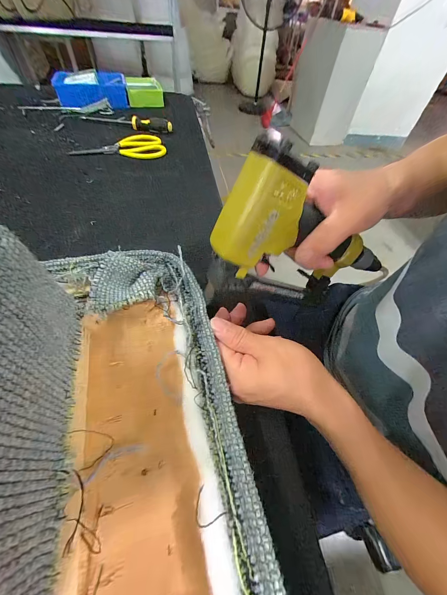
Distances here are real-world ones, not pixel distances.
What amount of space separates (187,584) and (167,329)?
17.2 centimetres

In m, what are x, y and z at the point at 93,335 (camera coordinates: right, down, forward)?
(-0.123, 0.036, 0.226)

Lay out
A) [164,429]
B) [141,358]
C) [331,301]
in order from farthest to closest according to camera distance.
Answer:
[331,301] → [141,358] → [164,429]

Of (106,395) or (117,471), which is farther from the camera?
(106,395)

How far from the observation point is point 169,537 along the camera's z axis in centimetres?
15.1

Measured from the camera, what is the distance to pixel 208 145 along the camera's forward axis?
1.146 m

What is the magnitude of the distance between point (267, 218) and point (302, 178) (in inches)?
1.43

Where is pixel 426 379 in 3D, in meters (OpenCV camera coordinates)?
(0.206, 0.083, 0.242)

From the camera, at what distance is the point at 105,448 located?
0.570 ft

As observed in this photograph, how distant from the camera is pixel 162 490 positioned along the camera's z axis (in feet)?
0.540

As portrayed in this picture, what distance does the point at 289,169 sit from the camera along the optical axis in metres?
0.166

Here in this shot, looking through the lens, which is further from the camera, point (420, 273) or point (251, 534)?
point (420, 273)

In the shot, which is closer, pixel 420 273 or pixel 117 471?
pixel 117 471

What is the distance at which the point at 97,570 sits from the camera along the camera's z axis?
0.458 feet

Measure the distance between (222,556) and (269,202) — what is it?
228 millimetres

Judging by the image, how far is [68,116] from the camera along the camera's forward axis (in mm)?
670

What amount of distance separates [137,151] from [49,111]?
1.192 ft

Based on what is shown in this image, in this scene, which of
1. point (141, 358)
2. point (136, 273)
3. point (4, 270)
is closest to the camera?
point (141, 358)

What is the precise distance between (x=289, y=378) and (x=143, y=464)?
0.130 meters

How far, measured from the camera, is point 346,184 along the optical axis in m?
0.215

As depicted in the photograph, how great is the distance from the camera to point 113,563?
0.467ft

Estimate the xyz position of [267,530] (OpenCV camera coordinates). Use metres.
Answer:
(0.028, 0.147, 0.151)

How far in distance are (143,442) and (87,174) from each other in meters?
0.585
